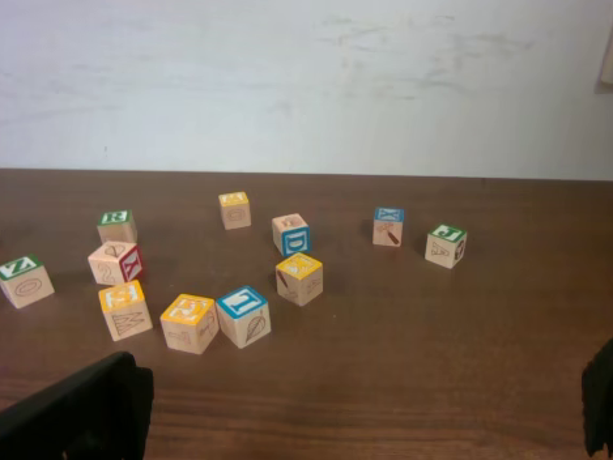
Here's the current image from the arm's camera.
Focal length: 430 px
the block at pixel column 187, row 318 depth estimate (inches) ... 13
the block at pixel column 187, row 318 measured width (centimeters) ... 4
